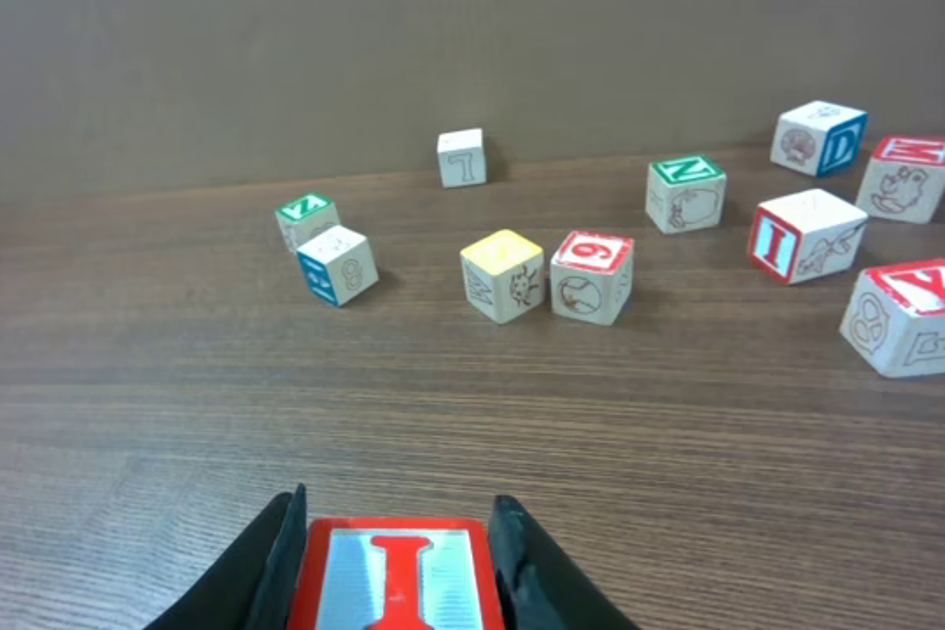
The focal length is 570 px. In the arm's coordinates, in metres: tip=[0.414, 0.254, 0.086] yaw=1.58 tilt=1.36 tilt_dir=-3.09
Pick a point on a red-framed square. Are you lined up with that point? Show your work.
Red-framed square: at (310, 583)
Where the gripper would land if it went straight down: (399, 522)
Gap right in the picture ≈ -0.011 m
Gap up in the picture ≈ -0.014 m
Picture right, in the arm's axes = (cos(yaw), sin(yaw)) = (cos(1.58), sin(1.58)) = (-0.009, 1.000)
Picture up, in the arm's axes = (-sin(yaw), cos(yaw)) = (-1.000, -0.009)
Move = gap right × picture right + gap up × picture up = -0.011 × (-0.009, 1.000) + (-0.014) × (-1.000, -0.009) = (0.014, -0.011) m
Goal = tip + move = (0.414, 0.254) + (0.014, -0.011) = (0.428, 0.243) m
Length of the move = √(0.014² + (-0.011)²) = 0.018 m
Lined up (within 0.02 m)? 0.018 < 0.02, so yes
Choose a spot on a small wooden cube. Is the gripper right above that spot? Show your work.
Small wooden cube: at (905, 314)
Where the gripper would land if it went straight down: (399, 522)
Gap right in the picture ≈ 0.170 m
Gap up in the picture ≈ 0.107 m
Picture right, in the arm's axes = (cos(yaw), sin(yaw)) = (cos(1.58), sin(1.58)) = (-0.009, 1.000)
Picture up, in the arm's axes = (-sin(yaw), cos(yaw)) = (-1.000, -0.009)
Move = gap right × picture right + gap up × picture up = 0.170 × (-0.009, 1.000) + 0.107 × (-1.000, -0.009) = (-0.109, 0.169) m
Goal = tip + move = (0.414, 0.254) + (-0.109, 0.169) = (0.305, 0.423) m
Length of the move = √((-0.109)² + 0.169²) = 0.201 m
Lined up (within 0.02 m)? 0.201 ≥ 0.02, so no
